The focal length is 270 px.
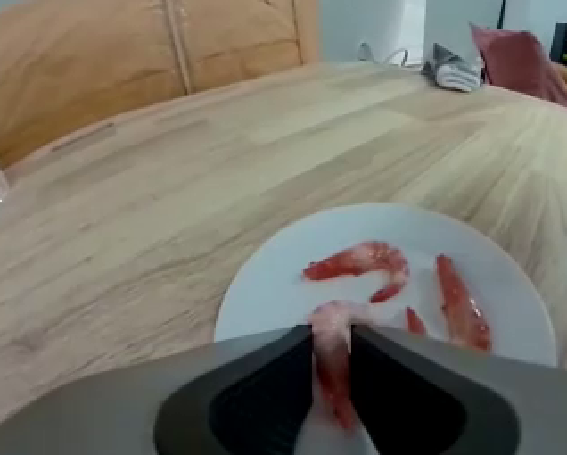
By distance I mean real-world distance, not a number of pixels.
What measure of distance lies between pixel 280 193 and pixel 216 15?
0.55m

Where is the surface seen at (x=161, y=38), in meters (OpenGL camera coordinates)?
(-0.268, 0.373, -0.469)

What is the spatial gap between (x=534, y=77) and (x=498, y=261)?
1.39 m

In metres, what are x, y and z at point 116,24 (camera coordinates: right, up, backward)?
(-0.340, 0.370, -0.409)

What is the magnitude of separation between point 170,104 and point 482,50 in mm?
1466

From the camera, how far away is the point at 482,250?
0.12 meters

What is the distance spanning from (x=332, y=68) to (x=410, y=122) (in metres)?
0.40

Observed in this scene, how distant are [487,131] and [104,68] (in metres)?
0.66

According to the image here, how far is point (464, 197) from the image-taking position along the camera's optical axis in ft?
0.57

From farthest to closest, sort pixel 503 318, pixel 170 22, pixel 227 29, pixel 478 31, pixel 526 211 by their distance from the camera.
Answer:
1. pixel 478 31
2. pixel 227 29
3. pixel 170 22
4. pixel 526 211
5. pixel 503 318

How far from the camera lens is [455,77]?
1.226ft

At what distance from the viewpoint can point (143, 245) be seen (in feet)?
0.63

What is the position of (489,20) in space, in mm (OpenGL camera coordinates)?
(1801, 1894, -1557)

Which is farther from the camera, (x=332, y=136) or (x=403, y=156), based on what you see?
(x=332, y=136)

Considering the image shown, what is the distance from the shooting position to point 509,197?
0.16 meters

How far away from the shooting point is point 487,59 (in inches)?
37.76

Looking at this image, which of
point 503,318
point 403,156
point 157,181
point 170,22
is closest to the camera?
point 503,318

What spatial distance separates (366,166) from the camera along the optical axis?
226 millimetres

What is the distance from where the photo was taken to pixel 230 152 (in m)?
0.28

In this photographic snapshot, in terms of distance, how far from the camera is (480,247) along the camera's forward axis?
124 millimetres

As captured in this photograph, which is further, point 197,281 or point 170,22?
point 170,22

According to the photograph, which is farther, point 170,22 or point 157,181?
point 170,22

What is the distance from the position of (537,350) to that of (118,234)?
0.27 meters
